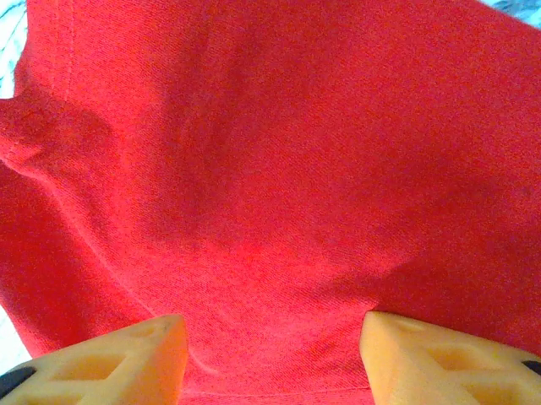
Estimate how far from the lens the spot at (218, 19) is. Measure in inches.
About 3.5 inches from the camera.
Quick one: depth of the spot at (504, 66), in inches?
Around 2.9 inches.
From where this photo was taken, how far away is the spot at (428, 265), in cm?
Maybe 8.3 centimetres.
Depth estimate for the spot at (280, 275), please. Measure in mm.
Approximately 96 millimetres.
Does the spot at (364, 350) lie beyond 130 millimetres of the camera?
No
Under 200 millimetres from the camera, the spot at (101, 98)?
Yes
